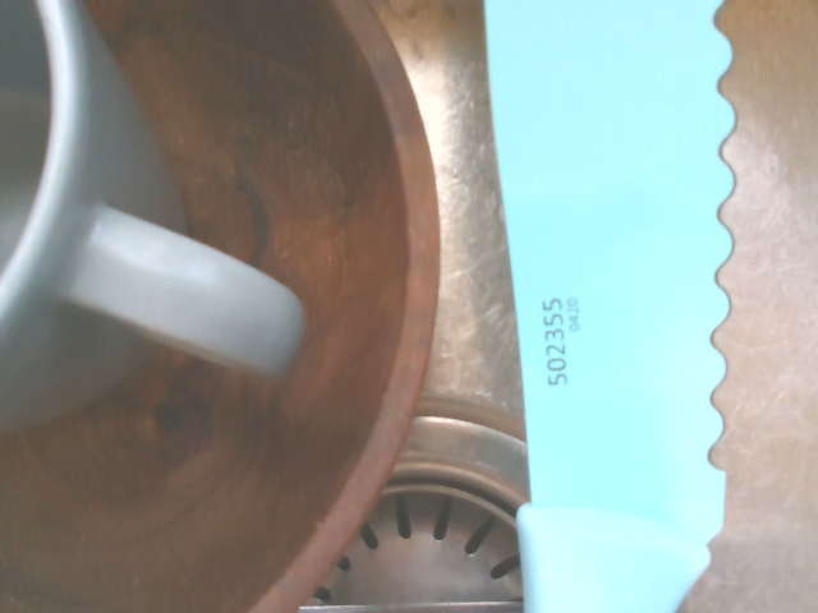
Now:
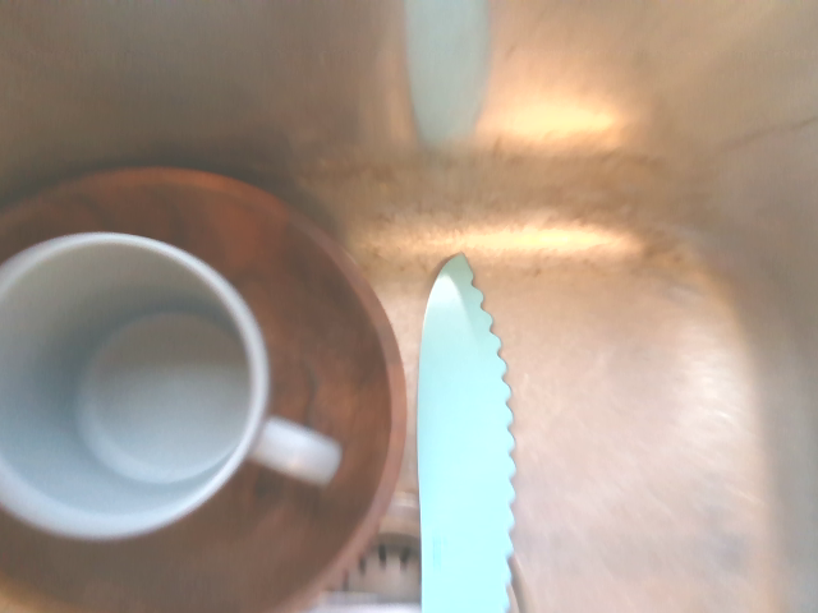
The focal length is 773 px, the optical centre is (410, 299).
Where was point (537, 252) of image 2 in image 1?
out of view
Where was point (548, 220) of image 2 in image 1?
out of view
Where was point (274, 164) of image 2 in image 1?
out of view
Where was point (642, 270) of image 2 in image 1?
out of view
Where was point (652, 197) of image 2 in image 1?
out of view
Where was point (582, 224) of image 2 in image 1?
out of view
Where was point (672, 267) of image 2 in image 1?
out of view
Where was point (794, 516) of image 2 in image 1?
out of view
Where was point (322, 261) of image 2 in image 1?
out of view
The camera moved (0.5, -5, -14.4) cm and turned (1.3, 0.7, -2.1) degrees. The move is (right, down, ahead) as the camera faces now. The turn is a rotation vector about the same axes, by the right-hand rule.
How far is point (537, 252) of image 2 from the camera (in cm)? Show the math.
Match in image 1: out of view, so can't triangulate
Depth ~ 33.4 cm
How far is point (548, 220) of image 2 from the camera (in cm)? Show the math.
Match in image 1: out of view, so can't triangulate
Depth ~ 32.9 cm
